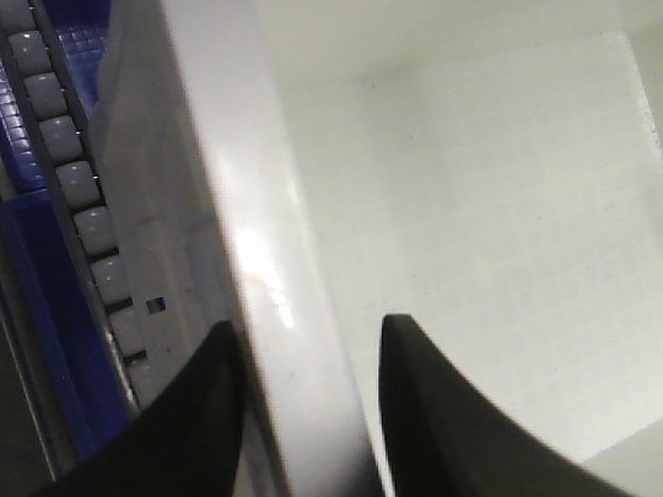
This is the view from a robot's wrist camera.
Q1. how far away is pixel (535,392) from the camera in this shot
a) 111 millimeters
b) 368 millimeters
c) 669 millimeters
d) 202 millimeters
A1. b) 368 millimeters

Q2. Estimate how far from the lens pixel (210,396) is.
a) 281 millimeters
b) 89 millimeters
c) 158 millimeters
A2. b) 89 millimeters

Q3. pixel (345,423) vs pixel (170,103), which is further away
a) pixel (345,423)
b) pixel (170,103)
A3. b) pixel (170,103)

Q4. Estimate depth: pixel (410,381).
a) 41 millimeters
b) 95 millimeters
c) 144 millimeters
d) 63 millimeters
A4. b) 95 millimeters

Q5. Depth-wise, pixel (112,324) or pixel (203,296): which comes first?
a) pixel (203,296)
b) pixel (112,324)
A5. a) pixel (203,296)

